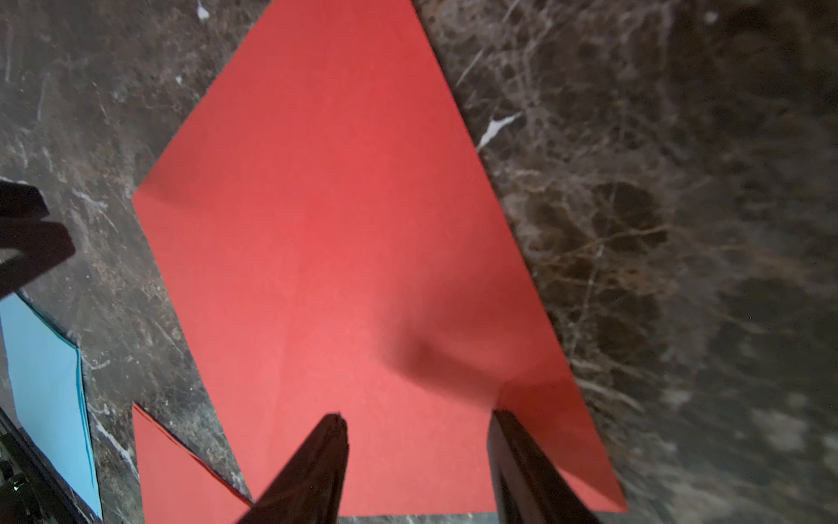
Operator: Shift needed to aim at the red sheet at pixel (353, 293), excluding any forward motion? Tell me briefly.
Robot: I'd say 2.6 cm left and 2.5 cm up.
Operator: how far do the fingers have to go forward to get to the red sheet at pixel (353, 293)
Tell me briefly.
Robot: Still 3.6 cm.
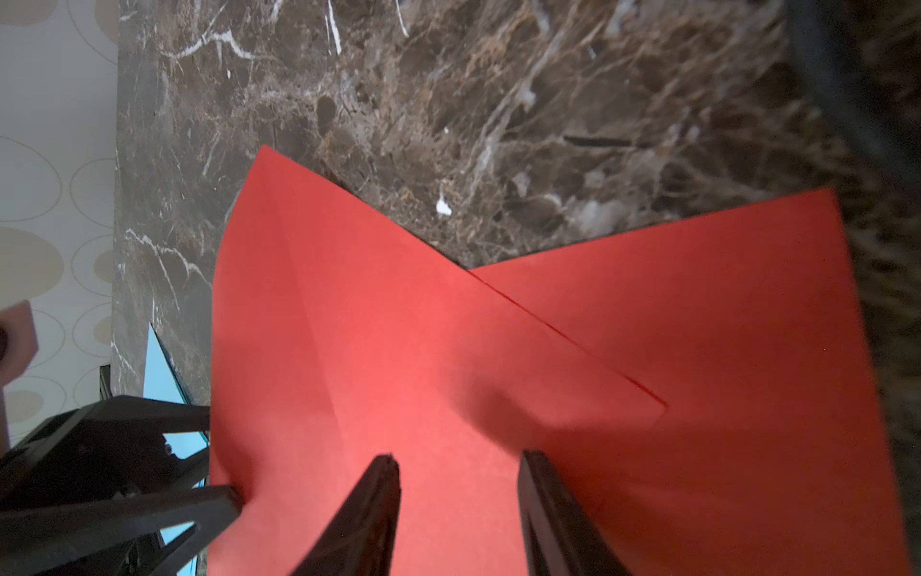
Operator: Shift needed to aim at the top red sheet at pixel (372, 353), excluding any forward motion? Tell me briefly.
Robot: I'd say 3.7 cm left and 0.5 cm up.
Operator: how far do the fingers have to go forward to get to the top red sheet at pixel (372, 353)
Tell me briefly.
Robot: Still 4.6 cm.
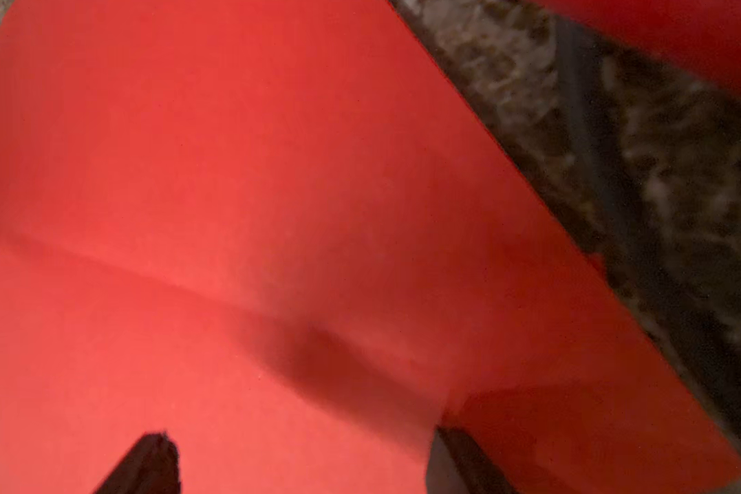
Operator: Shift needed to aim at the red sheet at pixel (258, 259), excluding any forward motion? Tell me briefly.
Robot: I'd say 1.2 cm left and 2.3 cm up.
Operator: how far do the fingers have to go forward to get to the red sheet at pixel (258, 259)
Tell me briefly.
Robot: Still 3.3 cm.
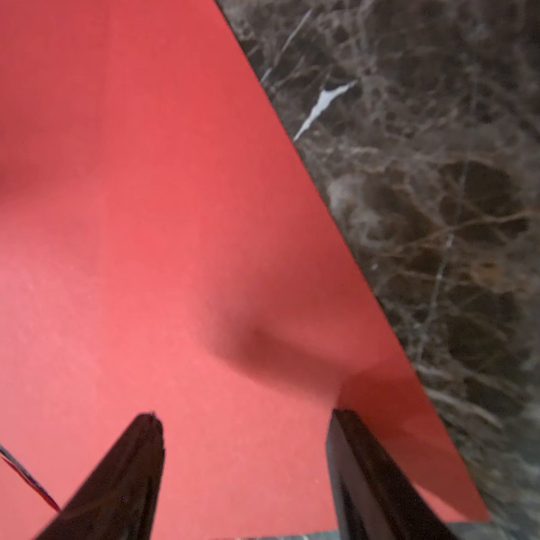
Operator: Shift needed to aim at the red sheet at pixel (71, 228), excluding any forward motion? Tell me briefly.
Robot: I'd say 6.7 cm left and 3.3 cm up.
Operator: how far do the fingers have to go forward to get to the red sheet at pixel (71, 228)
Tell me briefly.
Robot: Still 5.4 cm.
